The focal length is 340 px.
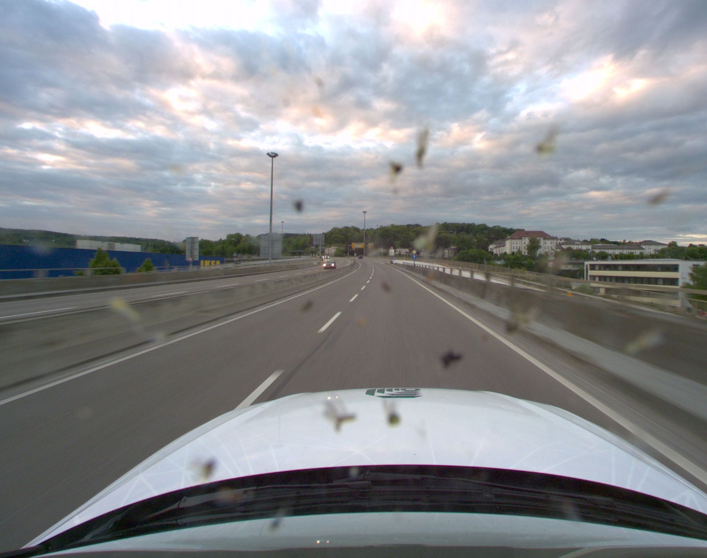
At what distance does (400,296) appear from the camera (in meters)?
14.9

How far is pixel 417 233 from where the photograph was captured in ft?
129

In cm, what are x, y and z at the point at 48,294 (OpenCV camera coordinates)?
(-1271, 58, 1571)

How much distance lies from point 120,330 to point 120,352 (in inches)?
50.0

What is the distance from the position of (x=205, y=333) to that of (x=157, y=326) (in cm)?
122

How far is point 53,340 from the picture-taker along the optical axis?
20.4 feet

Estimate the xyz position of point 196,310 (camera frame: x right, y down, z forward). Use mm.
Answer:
(-4426, 875, 10268)

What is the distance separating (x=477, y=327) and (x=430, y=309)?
10.0 feet

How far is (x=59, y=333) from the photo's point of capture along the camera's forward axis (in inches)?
249

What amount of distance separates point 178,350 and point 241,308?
5.18 m

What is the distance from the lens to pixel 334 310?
1104cm

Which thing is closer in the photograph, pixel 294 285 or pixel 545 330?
pixel 545 330

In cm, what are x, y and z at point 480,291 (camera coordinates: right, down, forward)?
(475, 48, 1209)

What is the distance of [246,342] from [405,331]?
3243 mm

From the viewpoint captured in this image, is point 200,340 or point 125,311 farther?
point 125,311

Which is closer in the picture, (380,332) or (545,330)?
(545,330)

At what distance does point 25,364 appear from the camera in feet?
17.9

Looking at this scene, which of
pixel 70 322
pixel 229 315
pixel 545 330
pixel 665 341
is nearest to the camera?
pixel 665 341

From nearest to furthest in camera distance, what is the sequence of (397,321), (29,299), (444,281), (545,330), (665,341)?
(665,341) → (545,330) → (397,321) → (29,299) → (444,281)

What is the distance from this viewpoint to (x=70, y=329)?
6.54 metres

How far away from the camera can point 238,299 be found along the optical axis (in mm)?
12959

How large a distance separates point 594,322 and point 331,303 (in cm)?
904

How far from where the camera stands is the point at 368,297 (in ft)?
48.6
